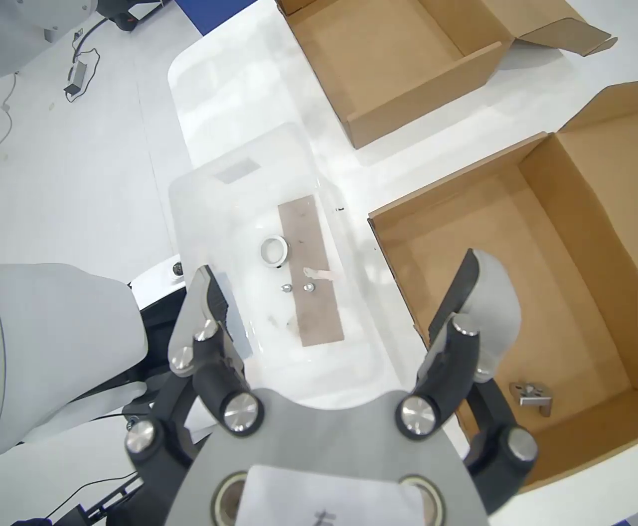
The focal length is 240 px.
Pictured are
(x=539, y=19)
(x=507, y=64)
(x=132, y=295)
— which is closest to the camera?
(x=539, y=19)

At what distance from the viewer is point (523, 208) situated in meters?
0.294

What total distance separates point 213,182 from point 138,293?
804 mm

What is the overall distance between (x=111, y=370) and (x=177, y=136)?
1404mm

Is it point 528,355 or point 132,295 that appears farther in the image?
point 132,295

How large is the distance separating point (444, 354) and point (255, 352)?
337 mm

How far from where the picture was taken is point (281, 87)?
402mm

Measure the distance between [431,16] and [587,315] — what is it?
0.482m

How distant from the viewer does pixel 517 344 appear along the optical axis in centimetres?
27.7

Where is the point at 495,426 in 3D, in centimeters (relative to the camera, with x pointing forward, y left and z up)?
(6.9, -5.2, -5.4)

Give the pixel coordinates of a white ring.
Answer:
(274, 250)

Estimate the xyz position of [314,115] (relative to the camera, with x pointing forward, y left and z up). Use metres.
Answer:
(0.380, 0.017, 0.217)

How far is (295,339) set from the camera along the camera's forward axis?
13.44 inches

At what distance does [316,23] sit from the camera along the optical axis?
403 mm

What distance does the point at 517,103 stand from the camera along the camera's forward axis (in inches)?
12.40

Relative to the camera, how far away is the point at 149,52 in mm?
1473

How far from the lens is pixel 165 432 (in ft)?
0.215

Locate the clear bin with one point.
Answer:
(210,199)

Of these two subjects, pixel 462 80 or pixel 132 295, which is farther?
pixel 132 295
